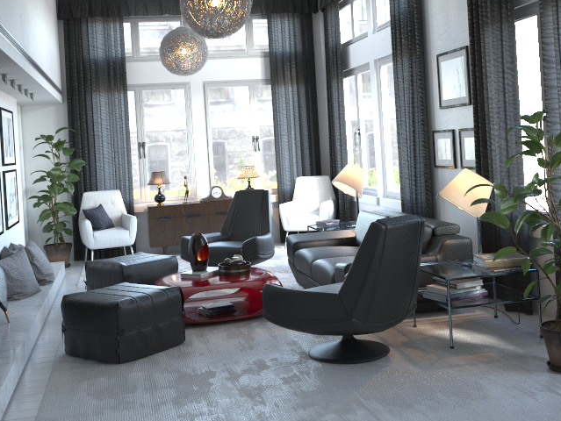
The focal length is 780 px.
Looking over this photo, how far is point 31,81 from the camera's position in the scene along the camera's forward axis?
634cm

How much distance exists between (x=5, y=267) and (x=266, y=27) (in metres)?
4.95

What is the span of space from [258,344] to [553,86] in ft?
7.93

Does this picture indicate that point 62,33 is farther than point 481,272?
Yes

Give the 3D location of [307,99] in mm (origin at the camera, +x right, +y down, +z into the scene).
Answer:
(345, -1405, 9768)

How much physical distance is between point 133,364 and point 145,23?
19.0 ft

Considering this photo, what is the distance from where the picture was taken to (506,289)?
4.97 metres

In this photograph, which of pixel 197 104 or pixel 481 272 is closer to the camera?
pixel 481 272

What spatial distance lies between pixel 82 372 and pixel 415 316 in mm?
2248

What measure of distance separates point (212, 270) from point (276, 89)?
171 inches

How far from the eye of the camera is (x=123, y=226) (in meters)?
9.16

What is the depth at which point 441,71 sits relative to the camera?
6.49m

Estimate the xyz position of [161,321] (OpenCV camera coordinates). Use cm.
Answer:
(-74, 69, 493)

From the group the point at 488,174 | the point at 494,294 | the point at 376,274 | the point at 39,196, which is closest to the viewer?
the point at 376,274

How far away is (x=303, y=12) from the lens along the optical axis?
967cm

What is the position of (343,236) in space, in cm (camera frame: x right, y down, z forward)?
(55, 22, 684)

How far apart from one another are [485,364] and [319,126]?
19.9ft

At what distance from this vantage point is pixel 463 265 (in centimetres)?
499

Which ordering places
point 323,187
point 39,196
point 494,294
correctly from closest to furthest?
point 494,294 → point 39,196 → point 323,187

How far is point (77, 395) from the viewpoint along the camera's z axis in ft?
13.7

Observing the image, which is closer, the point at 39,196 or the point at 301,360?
the point at 301,360

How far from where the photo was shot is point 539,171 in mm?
5254

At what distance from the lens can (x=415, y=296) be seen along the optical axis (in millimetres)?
4475
